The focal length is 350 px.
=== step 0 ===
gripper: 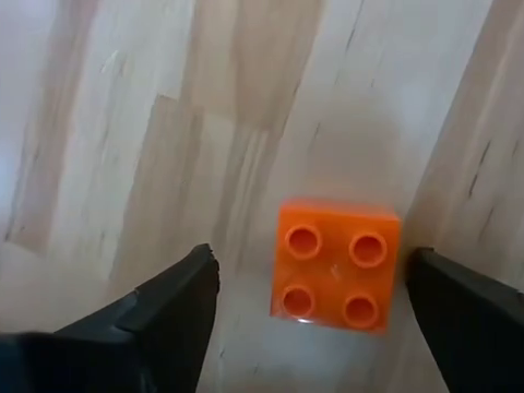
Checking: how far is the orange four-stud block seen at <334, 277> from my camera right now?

0.091 metres

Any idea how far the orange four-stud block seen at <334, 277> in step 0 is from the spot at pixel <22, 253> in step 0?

0.118 metres

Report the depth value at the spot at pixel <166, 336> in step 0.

0.069 metres

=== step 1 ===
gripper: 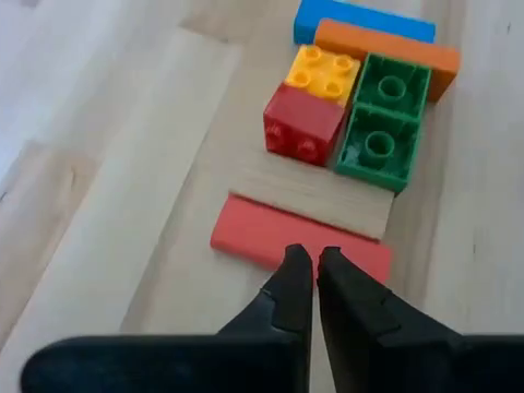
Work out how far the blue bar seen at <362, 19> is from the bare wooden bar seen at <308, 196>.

0.106 metres

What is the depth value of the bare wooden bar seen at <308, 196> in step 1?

0.158 metres

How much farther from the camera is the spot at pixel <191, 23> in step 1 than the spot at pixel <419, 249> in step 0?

0.113 metres

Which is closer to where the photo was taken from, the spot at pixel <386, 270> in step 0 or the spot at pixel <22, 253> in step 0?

the spot at pixel <386, 270> in step 0

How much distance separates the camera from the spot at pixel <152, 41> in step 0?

0.114 metres

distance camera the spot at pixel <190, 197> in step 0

0.119 metres

